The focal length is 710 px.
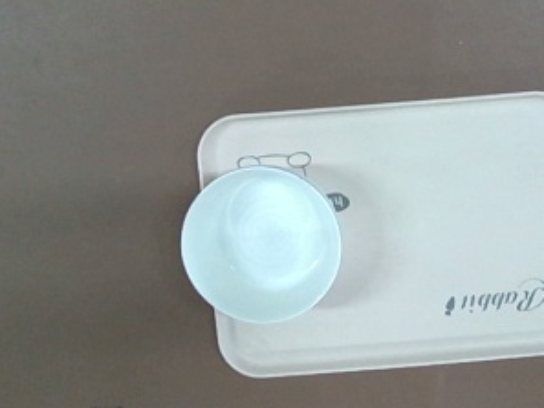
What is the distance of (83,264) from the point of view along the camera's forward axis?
624 millimetres

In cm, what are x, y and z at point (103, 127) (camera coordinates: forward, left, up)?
(59.8, 13.4, 6.3)

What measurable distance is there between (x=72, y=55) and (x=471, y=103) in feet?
1.056

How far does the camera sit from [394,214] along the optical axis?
1.890ft

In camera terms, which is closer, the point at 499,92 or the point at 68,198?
the point at 499,92

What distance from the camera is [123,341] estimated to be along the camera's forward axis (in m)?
0.631

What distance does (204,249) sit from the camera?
56.1cm

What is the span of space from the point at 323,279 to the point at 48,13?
303 millimetres

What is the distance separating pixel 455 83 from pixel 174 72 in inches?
8.84

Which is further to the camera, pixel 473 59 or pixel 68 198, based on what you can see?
pixel 68 198

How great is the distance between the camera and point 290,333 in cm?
60.8

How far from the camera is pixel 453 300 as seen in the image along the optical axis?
582 millimetres

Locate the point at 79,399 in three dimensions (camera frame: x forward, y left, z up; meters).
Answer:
(0.647, 0.159, -0.165)

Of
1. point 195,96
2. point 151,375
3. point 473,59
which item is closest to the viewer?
point 473,59

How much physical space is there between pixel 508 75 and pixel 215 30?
23.7 centimetres

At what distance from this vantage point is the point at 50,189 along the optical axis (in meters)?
0.615

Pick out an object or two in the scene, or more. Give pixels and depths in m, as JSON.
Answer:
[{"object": "white bowl", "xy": [264, 244], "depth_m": 0.581}, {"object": "cream tray", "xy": [506, 198], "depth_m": 0.559}]

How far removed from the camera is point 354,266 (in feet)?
1.933
